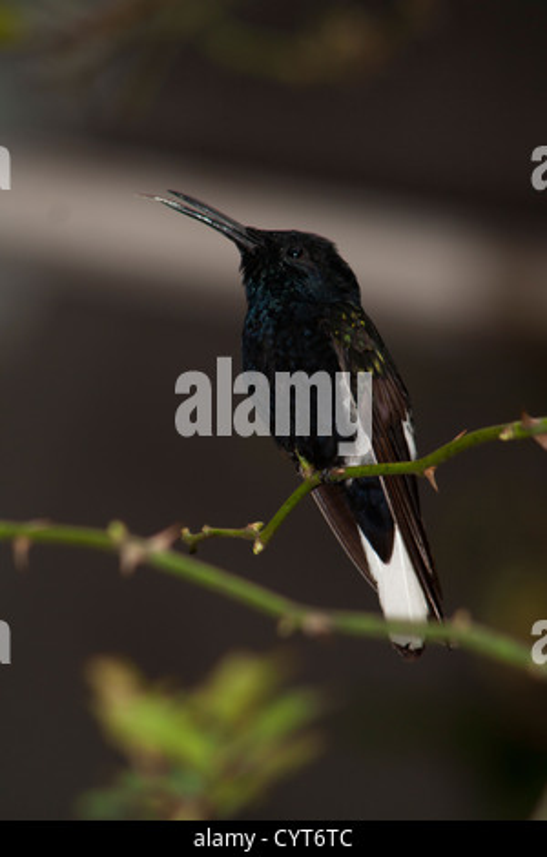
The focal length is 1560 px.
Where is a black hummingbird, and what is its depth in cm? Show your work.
Position in the image: (352, 345)
Endpoints: (196, 199), (422, 648)
Span in the image = √((422 - 196)² + (648 - 199)²) = 503 px
True span ≈ 11.3 cm
Distance = focal length · true span / span in the image = 1560 · 11.3 / 503 = 35.0 cm
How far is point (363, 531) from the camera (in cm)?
37.7
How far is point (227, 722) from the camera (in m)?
0.426
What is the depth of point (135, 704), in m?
0.415
